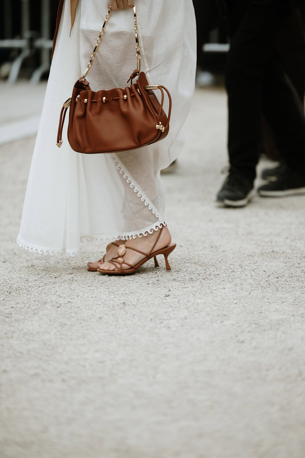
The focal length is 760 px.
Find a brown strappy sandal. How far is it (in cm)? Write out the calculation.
Pixel: (134, 268)
Opposite edges: (97, 270), (175, 246)
Span in pixels = √((175 − 97)² + (270 − 246)²) = 82 px
Real span ≈ 21.8 cm
Distance = focal length × real span ÷ span in pixels = 760 × 21.8 ÷ 82 = 202.0 cm
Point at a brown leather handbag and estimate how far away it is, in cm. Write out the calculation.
Pixel: (115, 112)
Opposite edges: (56, 144), (164, 87)
Span in pixels = √((164 − 56)² + (144 − 87)²) = 122 px
Real span ≈ 29.6 cm
Distance = focal length × real span ÷ span in pixels = 760 × 29.6 ÷ 122 = 184.4 cm
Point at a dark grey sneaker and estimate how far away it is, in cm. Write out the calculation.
Pixel: (236, 189)
Opposite edges: (226, 206), (244, 175)
Span in pixels = √((244 − 226)² + (206 − 175)²) = 36 px
Real span ≈ 13.5 cm
Distance = focal length × real span ÷ span in pixels = 760 × 13.5 ÷ 36 = 285.0 cm
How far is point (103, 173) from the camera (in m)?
2.031
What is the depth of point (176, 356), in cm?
159.8
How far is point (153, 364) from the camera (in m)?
1.570
